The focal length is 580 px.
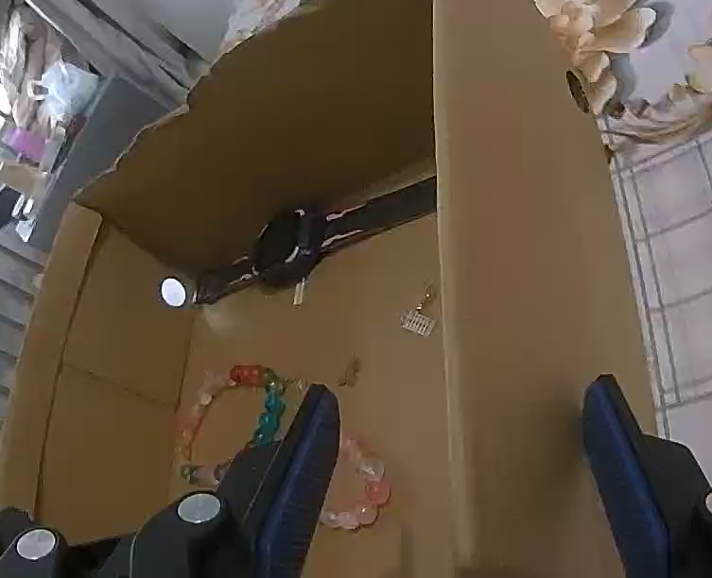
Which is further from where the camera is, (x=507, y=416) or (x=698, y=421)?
(x=698, y=421)

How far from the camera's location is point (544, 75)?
180mm

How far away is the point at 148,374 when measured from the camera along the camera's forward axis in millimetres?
358

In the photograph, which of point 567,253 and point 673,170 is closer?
point 567,253

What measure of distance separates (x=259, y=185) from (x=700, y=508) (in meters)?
0.281

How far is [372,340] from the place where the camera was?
0.267 m

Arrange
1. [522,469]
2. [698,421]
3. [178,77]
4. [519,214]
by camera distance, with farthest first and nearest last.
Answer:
[178,77]
[698,421]
[519,214]
[522,469]

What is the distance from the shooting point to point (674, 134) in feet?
0.639

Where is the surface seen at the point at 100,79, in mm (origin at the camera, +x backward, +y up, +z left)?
(-1632, 635, 830)

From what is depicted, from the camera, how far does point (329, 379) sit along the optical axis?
27.7cm

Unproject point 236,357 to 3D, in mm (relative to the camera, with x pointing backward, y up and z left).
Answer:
(-340, -41, 71)

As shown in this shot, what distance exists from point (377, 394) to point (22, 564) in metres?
0.193

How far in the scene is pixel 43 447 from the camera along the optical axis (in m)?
0.290

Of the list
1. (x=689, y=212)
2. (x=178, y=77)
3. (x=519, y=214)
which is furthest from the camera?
(x=178, y=77)

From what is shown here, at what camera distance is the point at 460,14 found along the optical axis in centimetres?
13.8

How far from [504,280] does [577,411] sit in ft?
0.115

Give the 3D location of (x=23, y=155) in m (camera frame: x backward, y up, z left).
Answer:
(-1.641, 0.406, 1.104)

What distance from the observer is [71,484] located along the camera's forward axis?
295mm

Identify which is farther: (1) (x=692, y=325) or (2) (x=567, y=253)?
(1) (x=692, y=325)

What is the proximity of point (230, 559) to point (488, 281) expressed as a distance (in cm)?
6.5

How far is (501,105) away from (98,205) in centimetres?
28.8

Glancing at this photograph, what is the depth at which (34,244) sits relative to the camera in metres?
1.475

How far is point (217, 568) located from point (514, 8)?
0.187 m
